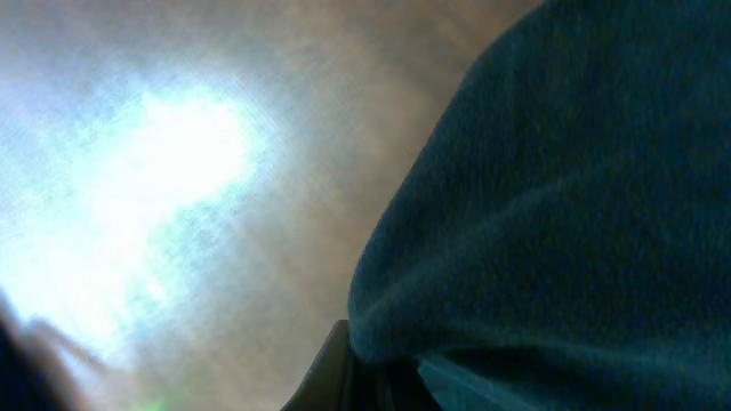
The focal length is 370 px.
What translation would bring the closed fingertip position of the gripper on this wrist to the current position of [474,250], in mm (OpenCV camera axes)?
(31, -22, 6)

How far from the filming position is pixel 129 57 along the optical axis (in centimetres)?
18.0

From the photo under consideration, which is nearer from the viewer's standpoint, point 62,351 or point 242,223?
point 242,223

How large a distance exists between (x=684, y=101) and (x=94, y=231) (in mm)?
262

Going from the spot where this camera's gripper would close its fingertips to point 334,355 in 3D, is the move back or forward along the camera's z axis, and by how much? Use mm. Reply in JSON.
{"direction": "back", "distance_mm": 23}

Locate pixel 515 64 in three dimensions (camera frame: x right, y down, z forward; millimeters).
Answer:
(43, -39, 103)

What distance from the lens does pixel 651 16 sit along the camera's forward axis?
9.6 cm

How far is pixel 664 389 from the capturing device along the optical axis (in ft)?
0.340

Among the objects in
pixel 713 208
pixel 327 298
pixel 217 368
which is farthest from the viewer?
pixel 217 368

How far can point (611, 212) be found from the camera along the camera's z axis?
10.1 cm

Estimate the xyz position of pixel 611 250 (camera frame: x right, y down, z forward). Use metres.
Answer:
(0.068, 0.013, 0.100)

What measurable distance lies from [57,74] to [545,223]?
0.823 feet

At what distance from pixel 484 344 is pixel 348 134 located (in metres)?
0.086

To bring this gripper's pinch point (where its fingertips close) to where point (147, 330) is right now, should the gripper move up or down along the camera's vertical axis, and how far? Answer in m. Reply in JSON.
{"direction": "down", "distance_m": 0.034}

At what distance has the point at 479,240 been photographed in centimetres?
10.2

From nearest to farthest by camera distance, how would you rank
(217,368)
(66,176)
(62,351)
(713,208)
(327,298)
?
(713,208), (327,298), (217,368), (66,176), (62,351)

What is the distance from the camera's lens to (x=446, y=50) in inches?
4.97

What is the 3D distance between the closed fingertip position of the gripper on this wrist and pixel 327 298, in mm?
61

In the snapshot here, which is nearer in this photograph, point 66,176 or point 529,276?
point 529,276

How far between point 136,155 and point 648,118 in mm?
210

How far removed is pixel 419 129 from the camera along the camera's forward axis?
0.132 m

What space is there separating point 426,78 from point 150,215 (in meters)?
0.151

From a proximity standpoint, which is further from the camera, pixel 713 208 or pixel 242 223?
pixel 242 223

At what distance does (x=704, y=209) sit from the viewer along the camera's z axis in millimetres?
95

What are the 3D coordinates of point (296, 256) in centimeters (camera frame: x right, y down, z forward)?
(-2.8, 2.2, 15.8)

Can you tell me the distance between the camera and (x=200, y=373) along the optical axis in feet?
0.615

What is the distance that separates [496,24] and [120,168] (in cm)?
18.8
